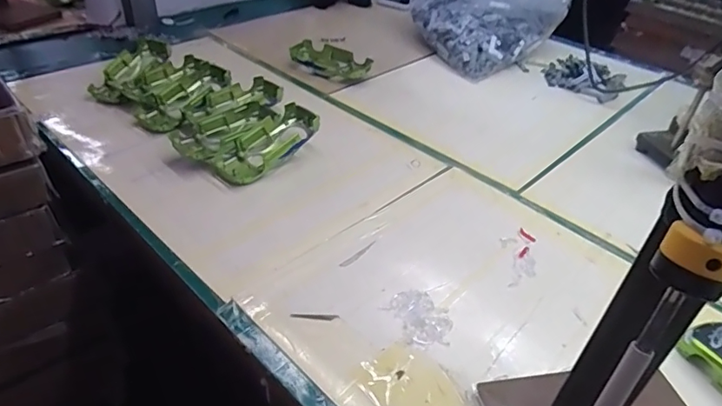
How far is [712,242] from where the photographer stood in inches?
7.40

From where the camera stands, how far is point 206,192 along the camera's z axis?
21.38 inches

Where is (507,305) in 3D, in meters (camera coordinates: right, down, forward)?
(0.131, 0.091, 0.446)

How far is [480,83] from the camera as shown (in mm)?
822

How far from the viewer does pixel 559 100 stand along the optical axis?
2.587 ft

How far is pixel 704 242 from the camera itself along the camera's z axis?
190 mm

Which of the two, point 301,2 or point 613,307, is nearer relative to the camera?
point 613,307

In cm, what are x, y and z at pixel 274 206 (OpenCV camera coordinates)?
(-9.1, 0.4, 53.1)

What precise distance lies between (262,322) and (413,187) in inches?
9.66

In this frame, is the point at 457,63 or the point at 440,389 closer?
the point at 440,389

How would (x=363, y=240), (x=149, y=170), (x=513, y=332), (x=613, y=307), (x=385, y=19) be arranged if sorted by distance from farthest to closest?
1. (x=385, y=19)
2. (x=149, y=170)
3. (x=363, y=240)
4. (x=513, y=332)
5. (x=613, y=307)

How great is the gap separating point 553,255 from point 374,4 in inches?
30.80

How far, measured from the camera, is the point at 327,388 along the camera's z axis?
1.221 feet

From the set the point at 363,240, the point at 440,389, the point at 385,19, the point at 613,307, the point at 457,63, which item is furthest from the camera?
the point at 385,19

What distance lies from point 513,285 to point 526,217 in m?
0.105

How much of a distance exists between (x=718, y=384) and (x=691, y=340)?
0.121ft

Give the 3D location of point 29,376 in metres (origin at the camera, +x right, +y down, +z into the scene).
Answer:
(-0.369, 0.193, 0.566)

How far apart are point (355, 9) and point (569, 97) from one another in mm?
504

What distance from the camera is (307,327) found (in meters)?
0.416

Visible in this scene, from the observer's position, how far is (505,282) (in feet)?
1.534

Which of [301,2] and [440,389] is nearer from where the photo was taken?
[440,389]

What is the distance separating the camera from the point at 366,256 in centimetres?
48.3

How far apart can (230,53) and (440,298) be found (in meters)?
0.602
